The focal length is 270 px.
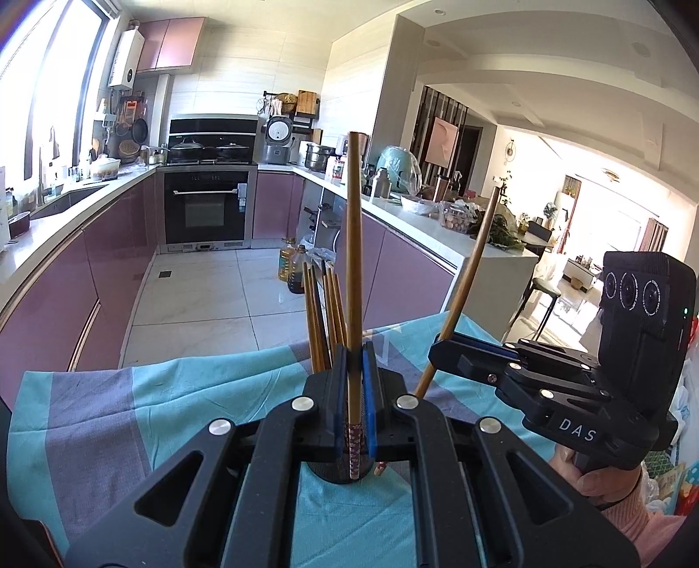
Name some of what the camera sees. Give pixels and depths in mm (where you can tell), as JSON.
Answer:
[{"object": "dark mesh holder", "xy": [336, 473]}, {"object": "single chopstick", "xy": [355, 261], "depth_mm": 123}]

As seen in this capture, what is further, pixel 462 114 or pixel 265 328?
pixel 462 114

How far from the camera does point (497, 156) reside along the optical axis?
3.998 metres

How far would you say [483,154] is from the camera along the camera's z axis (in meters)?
4.028

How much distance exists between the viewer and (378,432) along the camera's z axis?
0.070 metres

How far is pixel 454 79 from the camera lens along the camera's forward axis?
2.268m

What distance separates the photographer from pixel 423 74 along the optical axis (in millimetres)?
2462

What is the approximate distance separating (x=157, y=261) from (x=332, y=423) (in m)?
2.462

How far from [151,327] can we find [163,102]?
2.120m

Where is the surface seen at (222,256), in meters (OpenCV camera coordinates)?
(-1.147, -0.232, 2.184)

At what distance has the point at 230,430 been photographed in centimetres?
6.4

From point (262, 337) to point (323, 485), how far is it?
1313 mm

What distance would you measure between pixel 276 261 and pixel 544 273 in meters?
4.144

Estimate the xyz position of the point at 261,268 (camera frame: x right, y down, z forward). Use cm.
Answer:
(-74.8, -11.5, 213.4)

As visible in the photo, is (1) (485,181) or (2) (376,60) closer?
(2) (376,60)

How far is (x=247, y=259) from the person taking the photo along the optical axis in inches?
88.06

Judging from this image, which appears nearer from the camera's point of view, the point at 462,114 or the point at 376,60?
the point at 376,60

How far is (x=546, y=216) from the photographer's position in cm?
395.1
